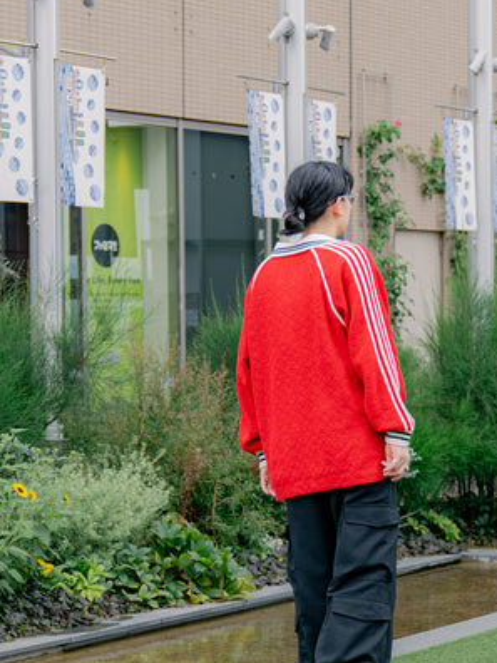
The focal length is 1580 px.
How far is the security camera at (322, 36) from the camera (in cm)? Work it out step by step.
Endpoints: (305, 32), (335, 32)
Real span ≈ 25.5 cm
Span in pixels = 335 - 305 = 30 px
Depth = focal length × real span / span in pixels = 1580 × 25.5 / 30 = 1343.0 cm
